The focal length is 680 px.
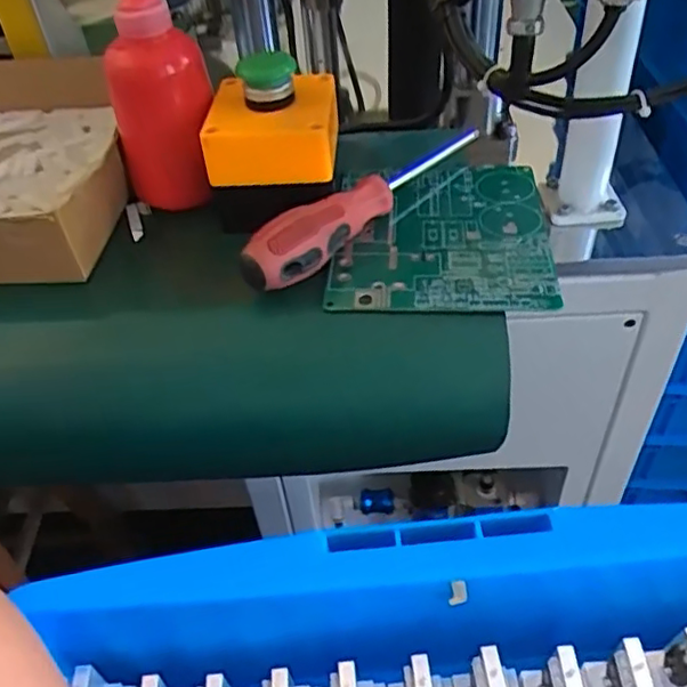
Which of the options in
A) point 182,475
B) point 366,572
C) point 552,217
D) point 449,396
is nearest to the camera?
point 366,572

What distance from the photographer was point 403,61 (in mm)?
580

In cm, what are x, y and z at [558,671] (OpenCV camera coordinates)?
(9.9, 15.1, 31.2)

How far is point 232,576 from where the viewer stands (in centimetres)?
31.5

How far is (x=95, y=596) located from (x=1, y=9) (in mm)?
472

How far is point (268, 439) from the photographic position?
36.9cm

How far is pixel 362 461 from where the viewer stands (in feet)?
1.236

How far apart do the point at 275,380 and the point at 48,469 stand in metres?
0.151

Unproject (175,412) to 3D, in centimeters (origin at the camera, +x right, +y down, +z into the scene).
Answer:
(-9.3, 3.8, 37.5)

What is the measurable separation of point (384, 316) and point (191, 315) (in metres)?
0.107

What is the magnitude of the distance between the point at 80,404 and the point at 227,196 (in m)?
0.147

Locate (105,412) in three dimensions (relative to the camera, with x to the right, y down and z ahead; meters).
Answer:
(-0.133, 0.039, 0.379)

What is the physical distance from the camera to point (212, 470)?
390mm

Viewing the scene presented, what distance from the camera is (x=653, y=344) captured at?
595mm

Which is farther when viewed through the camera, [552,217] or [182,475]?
[552,217]

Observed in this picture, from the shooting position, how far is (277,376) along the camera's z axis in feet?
1.180

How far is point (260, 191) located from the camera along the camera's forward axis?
397 millimetres

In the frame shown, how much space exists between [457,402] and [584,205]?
0.965 ft

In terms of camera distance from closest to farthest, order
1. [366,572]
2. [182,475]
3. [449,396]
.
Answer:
1. [366,572]
2. [449,396]
3. [182,475]

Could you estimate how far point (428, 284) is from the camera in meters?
0.362

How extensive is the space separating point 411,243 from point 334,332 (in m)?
0.079

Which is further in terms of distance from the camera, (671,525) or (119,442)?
(119,442)

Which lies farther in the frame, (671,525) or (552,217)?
(552,217)
